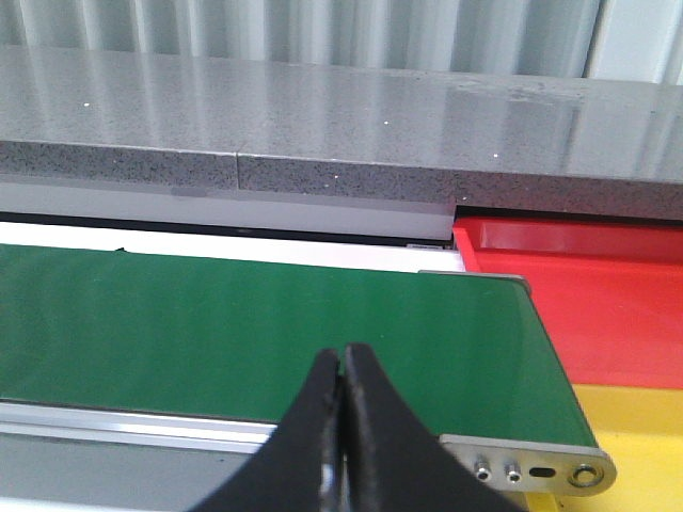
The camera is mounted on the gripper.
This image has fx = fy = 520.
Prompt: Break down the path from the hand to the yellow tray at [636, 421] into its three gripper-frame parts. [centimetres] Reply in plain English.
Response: Approximately 18.4 centimetres to the right, 15.2 centimetres down and 17.8 centimetres forward.

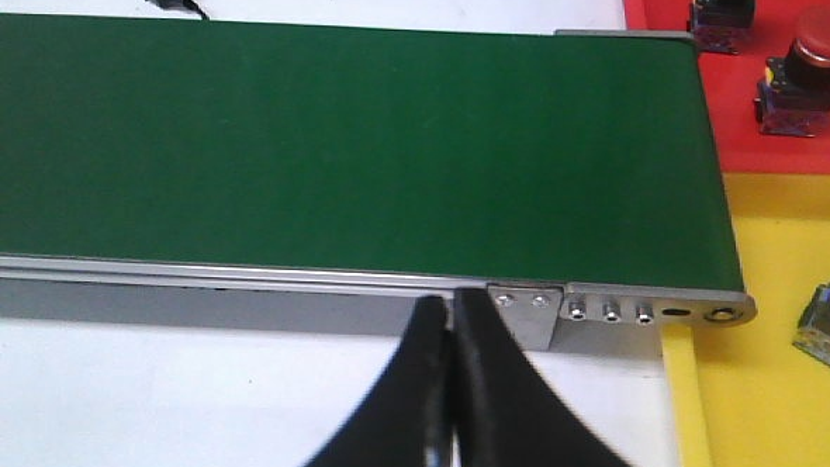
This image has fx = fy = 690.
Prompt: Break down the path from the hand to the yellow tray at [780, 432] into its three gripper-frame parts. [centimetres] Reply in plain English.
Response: Approximately 15.0 centimetres to the right, 16.1 centimetres down and 16.0 centimetres forward.

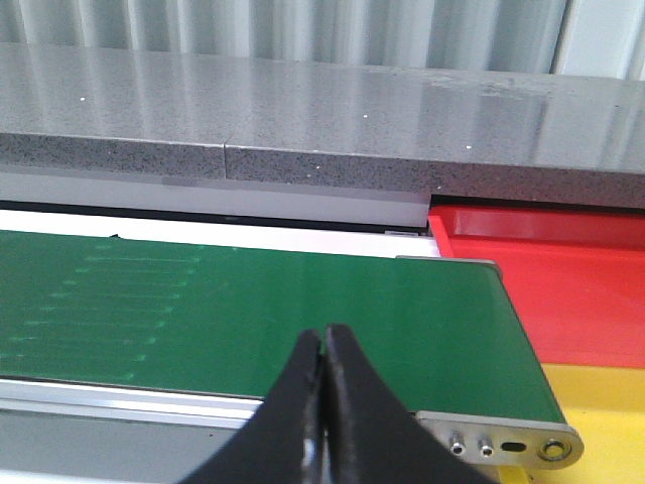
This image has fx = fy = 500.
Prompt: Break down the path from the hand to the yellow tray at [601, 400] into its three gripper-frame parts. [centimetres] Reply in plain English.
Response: Approximately 18.4 centimetres to the right, 15.3 centimetres down and 17.7 centimetres forward.

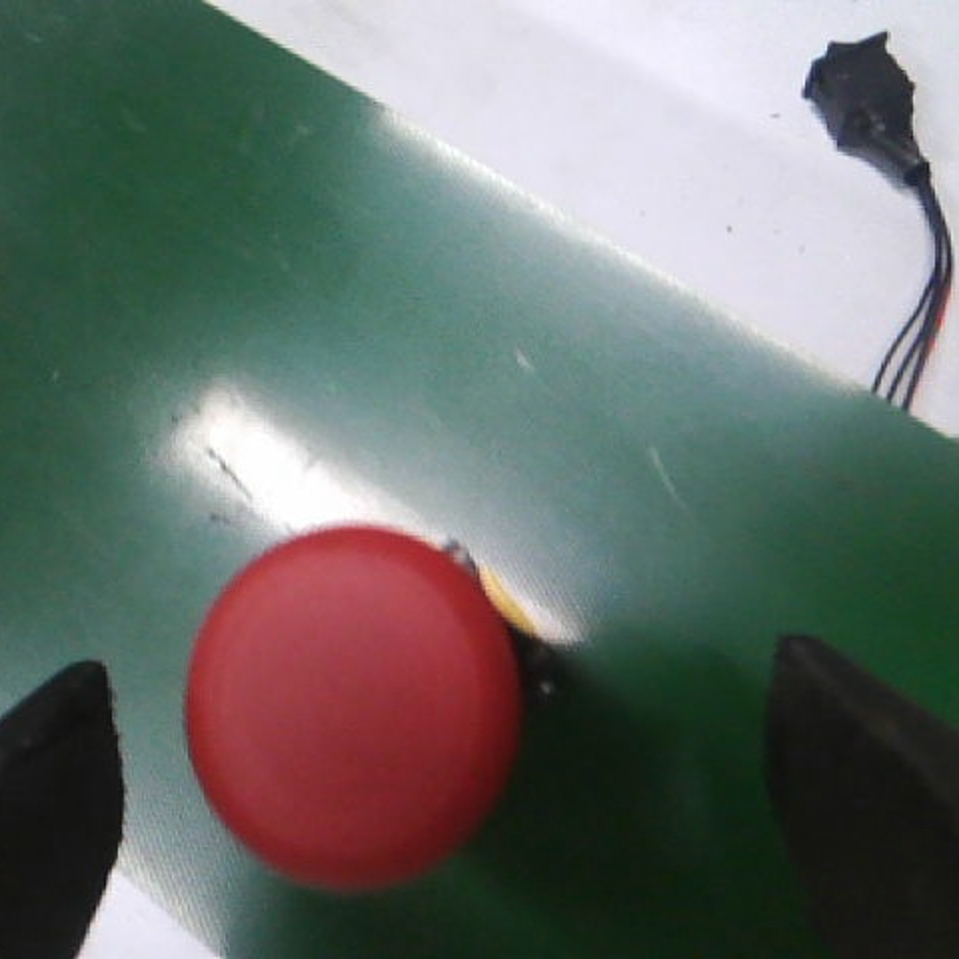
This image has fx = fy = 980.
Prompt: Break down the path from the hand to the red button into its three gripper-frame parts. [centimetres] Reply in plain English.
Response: Approximately 1.0 centimetres to the left, 1.4 centimetres up and 1.5 centimetres back.

